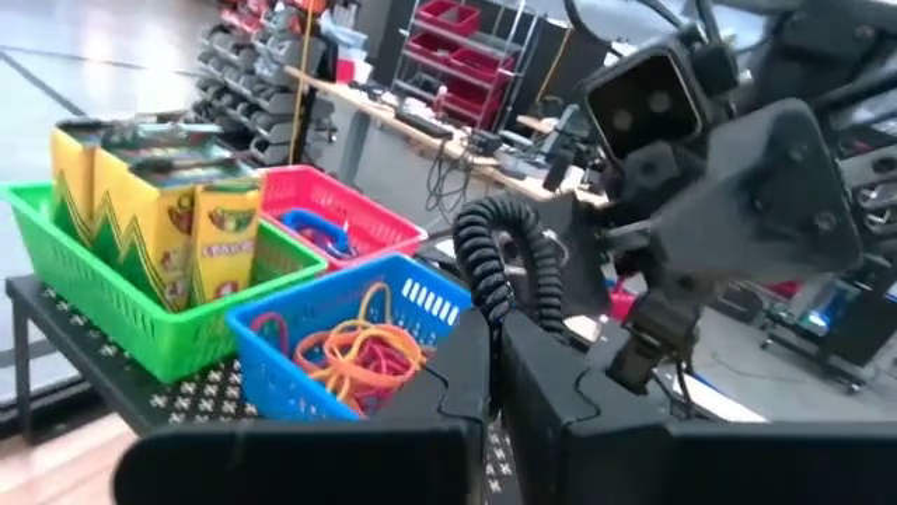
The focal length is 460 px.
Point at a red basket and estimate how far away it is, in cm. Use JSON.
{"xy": [300, 188], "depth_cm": 43.5}
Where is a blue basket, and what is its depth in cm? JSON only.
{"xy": [316, 303], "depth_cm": 28.0}
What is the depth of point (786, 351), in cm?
334.8
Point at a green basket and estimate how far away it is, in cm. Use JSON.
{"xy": [175, 342], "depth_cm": 22.3}
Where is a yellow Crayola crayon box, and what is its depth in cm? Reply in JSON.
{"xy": [229, 202], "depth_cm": 24.7}
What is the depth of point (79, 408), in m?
0.353
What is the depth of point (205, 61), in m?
2.955
